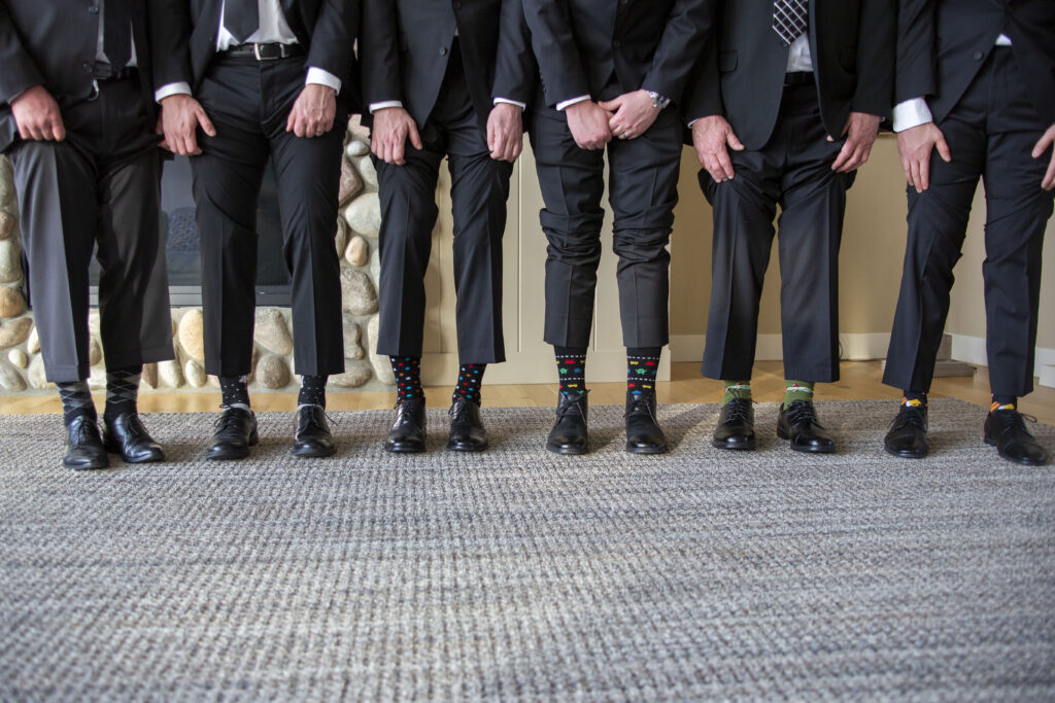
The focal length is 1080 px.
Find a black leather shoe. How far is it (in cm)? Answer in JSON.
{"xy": [570, 426], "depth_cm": 286.0}
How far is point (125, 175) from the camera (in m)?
2.725
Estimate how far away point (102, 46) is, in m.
2.645
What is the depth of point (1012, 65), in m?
2.706
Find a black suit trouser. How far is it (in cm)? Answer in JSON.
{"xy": [235, 204], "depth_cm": 278.5}
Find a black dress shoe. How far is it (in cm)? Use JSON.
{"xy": [644, 425], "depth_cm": 285.7}
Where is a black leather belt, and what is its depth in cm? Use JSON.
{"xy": [265, 50], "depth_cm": 273.7}
